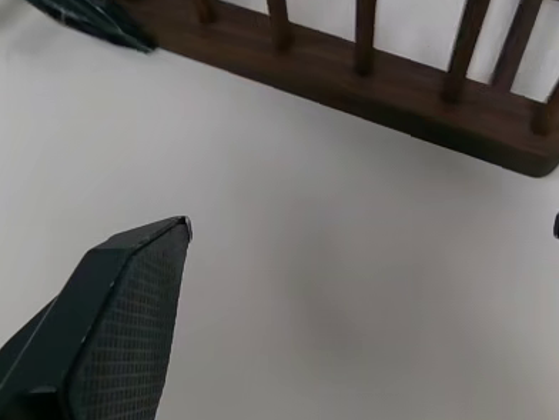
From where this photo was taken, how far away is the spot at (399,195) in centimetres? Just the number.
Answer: 21.9
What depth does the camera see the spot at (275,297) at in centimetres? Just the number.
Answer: 20.6
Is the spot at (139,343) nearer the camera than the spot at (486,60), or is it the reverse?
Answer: spot at (139,343)
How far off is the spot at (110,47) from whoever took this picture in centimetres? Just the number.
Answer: 25.8
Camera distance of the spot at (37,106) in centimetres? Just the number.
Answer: 24.8
